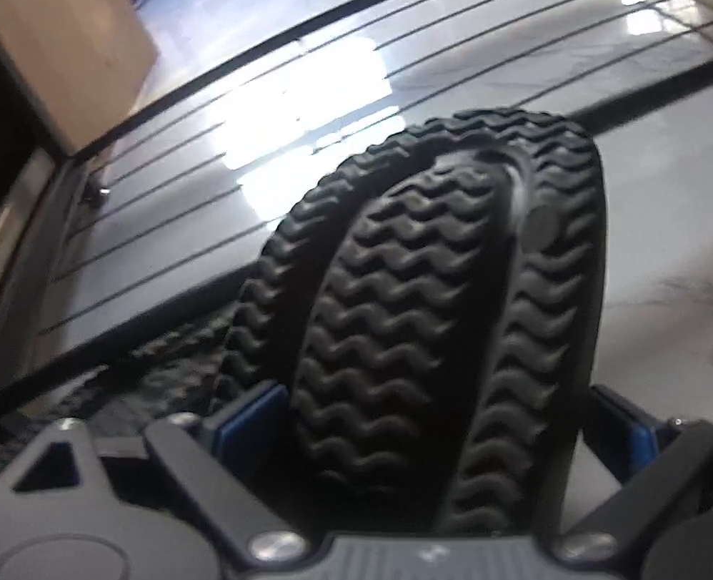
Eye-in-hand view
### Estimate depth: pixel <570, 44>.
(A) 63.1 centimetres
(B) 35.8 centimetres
B

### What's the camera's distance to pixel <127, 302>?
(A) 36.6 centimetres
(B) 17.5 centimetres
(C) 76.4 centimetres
A

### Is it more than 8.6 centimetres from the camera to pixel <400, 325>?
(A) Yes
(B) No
A

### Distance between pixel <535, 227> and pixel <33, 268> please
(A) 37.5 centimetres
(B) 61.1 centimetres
A

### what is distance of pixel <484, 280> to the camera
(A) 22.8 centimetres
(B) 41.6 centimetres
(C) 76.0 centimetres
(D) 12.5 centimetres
D

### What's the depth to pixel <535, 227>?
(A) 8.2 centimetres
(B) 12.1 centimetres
B

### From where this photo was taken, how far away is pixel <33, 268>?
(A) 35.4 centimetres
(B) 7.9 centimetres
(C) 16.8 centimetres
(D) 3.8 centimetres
A

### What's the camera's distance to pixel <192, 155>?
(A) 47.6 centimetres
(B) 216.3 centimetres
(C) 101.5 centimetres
A

